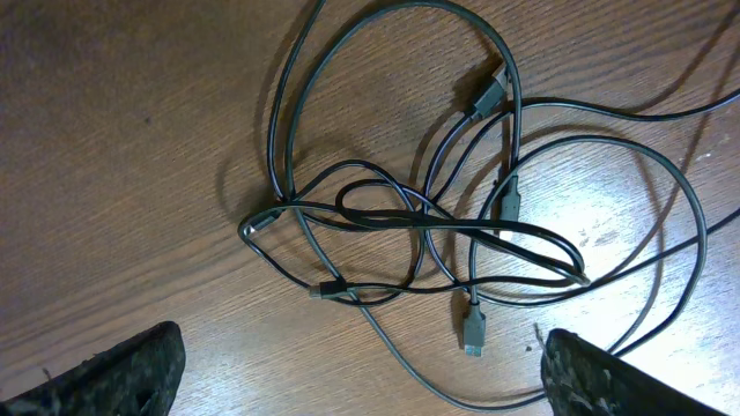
Prompt: Could you tell me how far to the left or right the plug seen at (474,324) is from the fingers, in centimetres?
Response: 6.9 cm to the right

Prompt: By how much should the gripper move forward to bring its tips level with the plug seen at (474,324), in centimetres?
Response: roughly 11.7 cm

